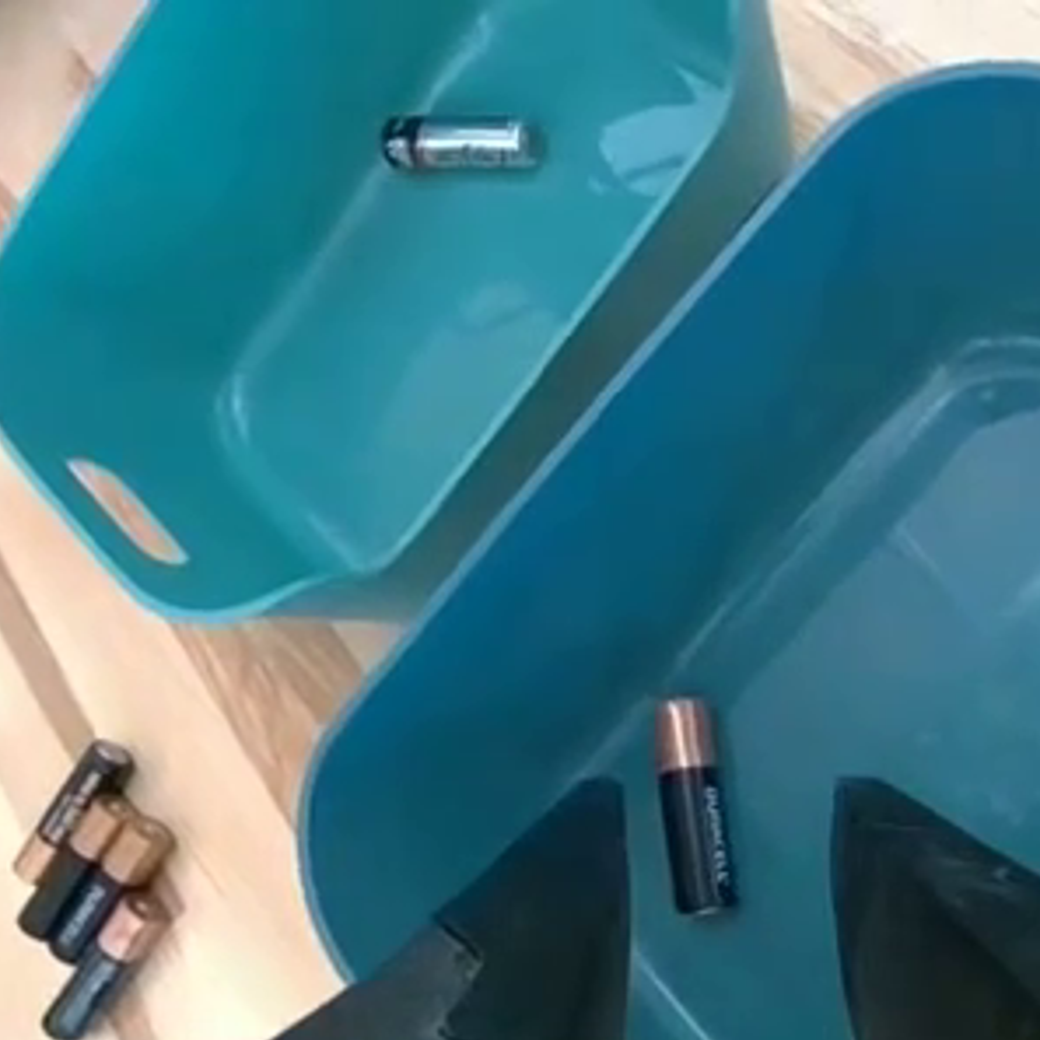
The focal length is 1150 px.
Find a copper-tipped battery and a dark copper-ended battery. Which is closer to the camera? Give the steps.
Copper-tipped battery: at (705, 877), depth ≈ 26.1 cm
Dark copper-ended battery: at (134, 856), depth ≈ 33.8 cm
Depths: 26.1 < 33.8
Closer: copper-tipped battery
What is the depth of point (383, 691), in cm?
22.4
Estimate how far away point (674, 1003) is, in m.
0.27
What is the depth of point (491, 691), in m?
0.24
